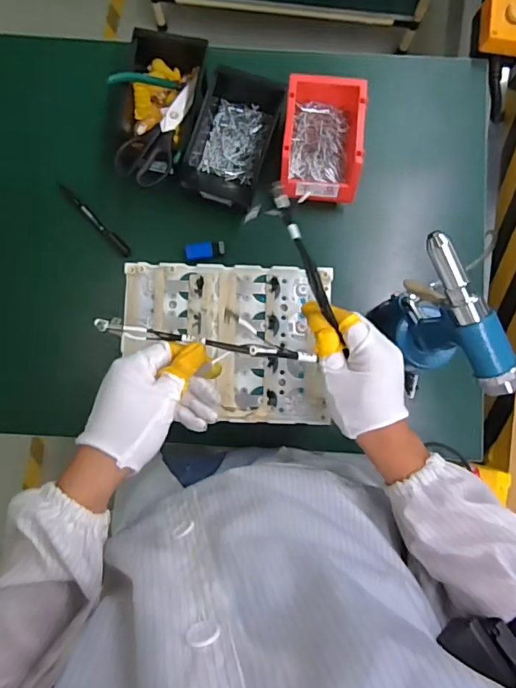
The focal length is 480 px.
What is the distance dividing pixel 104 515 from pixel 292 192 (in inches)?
19.49

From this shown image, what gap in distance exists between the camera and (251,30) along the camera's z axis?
1.624 metres

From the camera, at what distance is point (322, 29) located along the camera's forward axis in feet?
5.377

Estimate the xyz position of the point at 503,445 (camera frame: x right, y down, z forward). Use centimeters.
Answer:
(35.3, 14.6, 69.9)

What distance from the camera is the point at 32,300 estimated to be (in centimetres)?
78.7

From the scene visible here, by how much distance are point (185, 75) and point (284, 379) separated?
500 millimetres

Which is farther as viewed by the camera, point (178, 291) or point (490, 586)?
point (178, 291)

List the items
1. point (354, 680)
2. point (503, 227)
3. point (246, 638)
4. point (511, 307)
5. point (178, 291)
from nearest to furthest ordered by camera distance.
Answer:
point (354, 680)
point (246, 638)
point (178, 291)
point (511, 307)
point (503, 227)

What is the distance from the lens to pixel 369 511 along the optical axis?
473 mm

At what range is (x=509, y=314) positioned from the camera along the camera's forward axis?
716mm

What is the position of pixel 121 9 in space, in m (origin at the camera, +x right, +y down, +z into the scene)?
(-0.466, -1.141, 1.617)

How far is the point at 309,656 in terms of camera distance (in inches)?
10.08

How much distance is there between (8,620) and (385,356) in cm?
35.8

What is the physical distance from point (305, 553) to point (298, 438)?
0.377 metres

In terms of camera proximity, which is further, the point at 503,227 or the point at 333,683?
the point at 503,227

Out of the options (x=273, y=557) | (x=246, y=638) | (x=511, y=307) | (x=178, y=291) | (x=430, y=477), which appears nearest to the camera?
(x=246, y=638)

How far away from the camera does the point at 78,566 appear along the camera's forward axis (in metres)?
0.354

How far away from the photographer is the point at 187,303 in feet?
1.818

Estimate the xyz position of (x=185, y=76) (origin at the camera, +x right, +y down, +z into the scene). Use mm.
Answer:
(-110, -405, 723)

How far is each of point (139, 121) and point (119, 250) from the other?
19.5 centimetres

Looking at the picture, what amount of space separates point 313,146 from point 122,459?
0.524m

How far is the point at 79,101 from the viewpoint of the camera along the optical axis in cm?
75.9

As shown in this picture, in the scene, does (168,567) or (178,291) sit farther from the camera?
(178,291)
